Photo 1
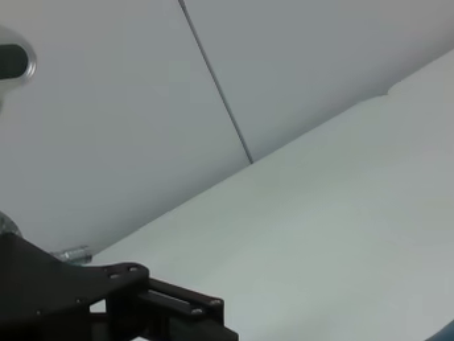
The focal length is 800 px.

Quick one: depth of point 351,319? Point 351,319 lies at roughly 19.9 in from the camera.
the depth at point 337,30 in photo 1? The range from the camera to point 337,30 in photo 1 is 36.0 in.
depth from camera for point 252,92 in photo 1 The depth of point 252,92 in photo 1 is 35.2 in.
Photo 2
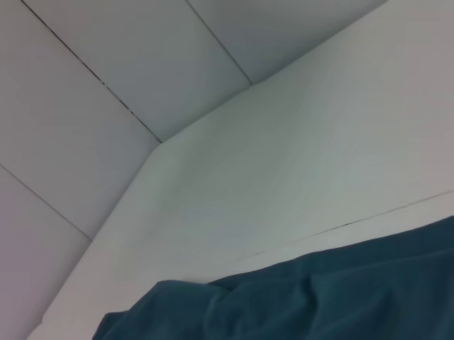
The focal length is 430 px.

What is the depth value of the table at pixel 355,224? In camera coordinates, the table at pixel 355,224 has a depth of 16.7 in.
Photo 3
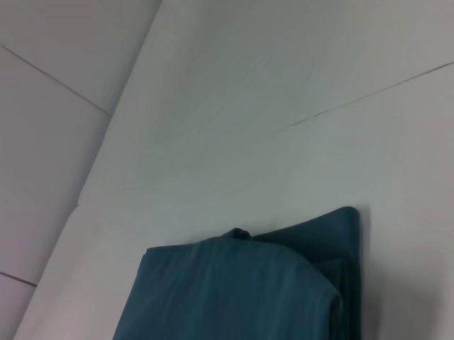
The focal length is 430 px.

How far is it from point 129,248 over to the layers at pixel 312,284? Point 129,248 and the layers at pixel 312,284 sit about 14.1 in from each other.
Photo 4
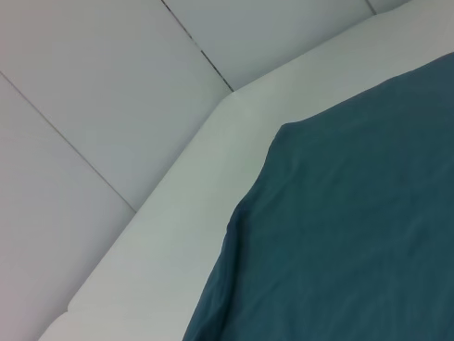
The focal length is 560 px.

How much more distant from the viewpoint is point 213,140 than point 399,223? Point 213,140 is farther from the camera than point 399,223 by 22.2 in.
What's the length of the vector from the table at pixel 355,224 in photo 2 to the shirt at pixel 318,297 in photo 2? The table at pixel 355,224 in photo 2 and the shirt at pixel 318,297 in photo 2 sit about 3.3 in from each other.
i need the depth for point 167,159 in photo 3 Point 167,159 in photo 3 lies at roughly 24.4 in from the camera.
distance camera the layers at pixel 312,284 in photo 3 The distance between the lens and the layers at pixel 312,284 in photo 3 is 10.5 in.
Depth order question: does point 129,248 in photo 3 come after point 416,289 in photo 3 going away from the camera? Yes
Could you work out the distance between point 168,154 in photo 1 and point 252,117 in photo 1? Straight-line distance, point 168,154 in photo 1 to point 252,117 in photo 1: 4.2 in.
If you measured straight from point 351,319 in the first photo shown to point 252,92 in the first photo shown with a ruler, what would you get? The estimated distance from point 252,92 in the first photo shown to point 351,319 in the first photo shown is 16.9 in.
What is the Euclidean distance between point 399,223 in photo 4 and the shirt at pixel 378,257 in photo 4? The shirt at pixel 378,257 in photo 4 lies at a distance from point 399,223 in photo 4 of about 1.5 in.
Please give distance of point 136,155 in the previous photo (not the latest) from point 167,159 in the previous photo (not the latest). The distance from point 136,155 in the previous photo (not the latest) to point 167,159 in the previous photo (not the latest) is 4.6 in.
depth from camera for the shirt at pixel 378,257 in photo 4 In camera coordinates, the shirt at pixel 378,257 in photo 4 has a depth of 17.7 in.
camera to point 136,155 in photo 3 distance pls Along the camera's viewing axis, point 136,155 in photo 3 is 28.2 in out.
